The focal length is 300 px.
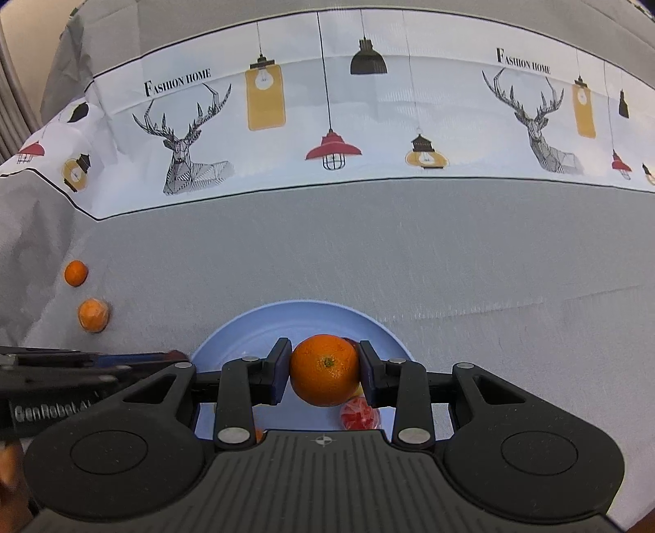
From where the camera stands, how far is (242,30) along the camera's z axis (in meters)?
0.369

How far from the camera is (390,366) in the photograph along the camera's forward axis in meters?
0.100

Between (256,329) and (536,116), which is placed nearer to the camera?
(256,329)

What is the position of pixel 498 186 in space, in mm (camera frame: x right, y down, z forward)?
(247, -125, 371)

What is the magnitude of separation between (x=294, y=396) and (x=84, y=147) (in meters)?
0.547

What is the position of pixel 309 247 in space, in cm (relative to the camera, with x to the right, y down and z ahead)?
(-1.7, -3.0, 33.6)

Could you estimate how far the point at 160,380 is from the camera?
0.079 m

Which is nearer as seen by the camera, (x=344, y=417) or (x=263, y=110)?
(x=344, y=417)

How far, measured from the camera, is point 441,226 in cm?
33.6

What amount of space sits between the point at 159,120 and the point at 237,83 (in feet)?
0.523

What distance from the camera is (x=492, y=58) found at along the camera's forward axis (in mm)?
370

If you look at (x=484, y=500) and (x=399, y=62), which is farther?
(x=399, y=62)

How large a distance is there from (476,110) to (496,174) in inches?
4.94

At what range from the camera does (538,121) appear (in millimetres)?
402

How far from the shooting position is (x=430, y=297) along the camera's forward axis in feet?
0.925

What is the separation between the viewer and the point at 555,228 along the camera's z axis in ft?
1.044

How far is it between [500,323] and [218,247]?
31.9cm

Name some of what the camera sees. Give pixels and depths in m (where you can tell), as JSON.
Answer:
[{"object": "printed white band", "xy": [328, 123]}, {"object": "red wrapped fruit", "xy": [358, 414], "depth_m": 0.198}, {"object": "blue plate", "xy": [253, 331], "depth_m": 0.262}, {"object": "wrapped orange fruit", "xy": [94, 315], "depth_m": 0.270}]
